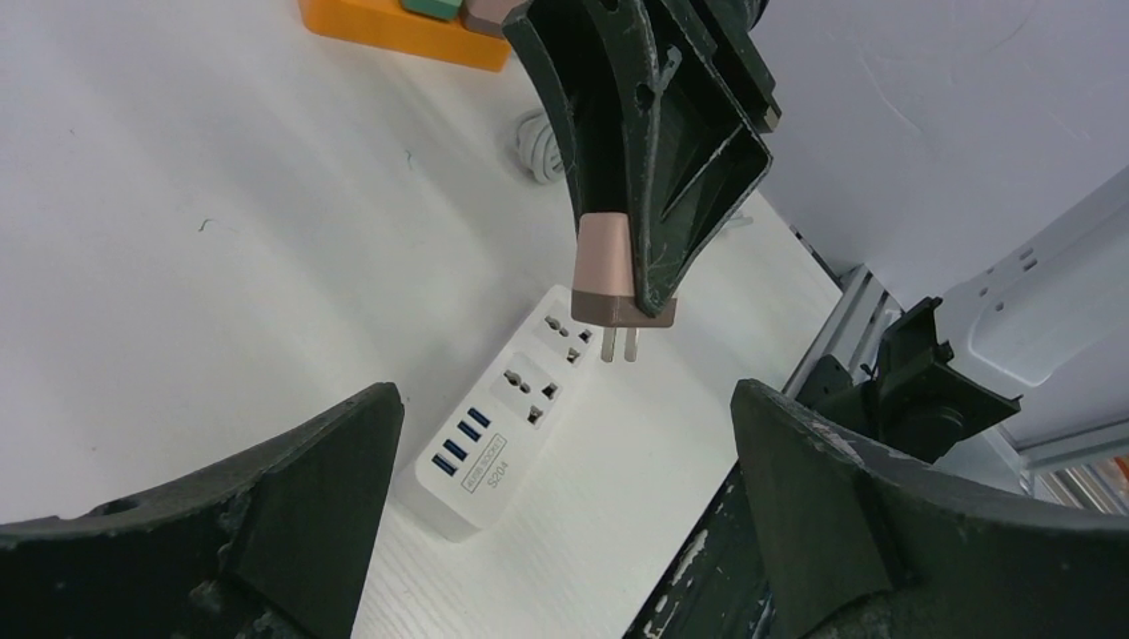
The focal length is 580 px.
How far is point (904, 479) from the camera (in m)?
0.083
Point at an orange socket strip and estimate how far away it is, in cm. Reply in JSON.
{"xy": [413, 32], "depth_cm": 42.1}
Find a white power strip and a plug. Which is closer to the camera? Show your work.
White power strip: pixel (457, 486), depth ≈ 26.7 cm
Plug: pixel (605, 306), depth ≈ 22.3 cm
Comparison: 22.3 < 26.7
Answer: plug
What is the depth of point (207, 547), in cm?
6.9
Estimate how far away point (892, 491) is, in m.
0.078
